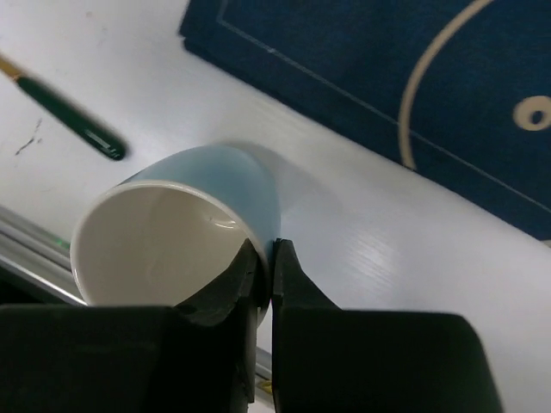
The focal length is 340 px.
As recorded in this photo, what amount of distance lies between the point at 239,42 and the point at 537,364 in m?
0.29

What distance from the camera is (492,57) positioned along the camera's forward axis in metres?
0.17

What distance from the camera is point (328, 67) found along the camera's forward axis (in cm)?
18.9

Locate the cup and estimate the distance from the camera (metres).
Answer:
(173, 233), 0.189 metres

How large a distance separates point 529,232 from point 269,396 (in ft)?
0.66

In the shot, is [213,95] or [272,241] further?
[213,95]

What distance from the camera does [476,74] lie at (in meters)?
0.18

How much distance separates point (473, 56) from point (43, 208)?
1.034 ft

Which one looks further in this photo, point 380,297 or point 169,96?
point 380,297

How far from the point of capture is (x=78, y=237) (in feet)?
0.43

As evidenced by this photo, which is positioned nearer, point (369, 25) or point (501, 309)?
point (369, 25)

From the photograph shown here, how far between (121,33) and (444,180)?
0.21m

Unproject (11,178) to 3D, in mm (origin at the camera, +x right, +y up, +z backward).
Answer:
(-212, 20, -261)

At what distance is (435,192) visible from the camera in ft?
0.67

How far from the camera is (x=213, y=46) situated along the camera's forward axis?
196mm

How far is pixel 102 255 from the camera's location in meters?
0.15

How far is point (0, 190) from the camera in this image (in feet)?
0.88

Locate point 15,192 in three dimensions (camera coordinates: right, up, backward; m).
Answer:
(-0.212, 0.009, -0.265)
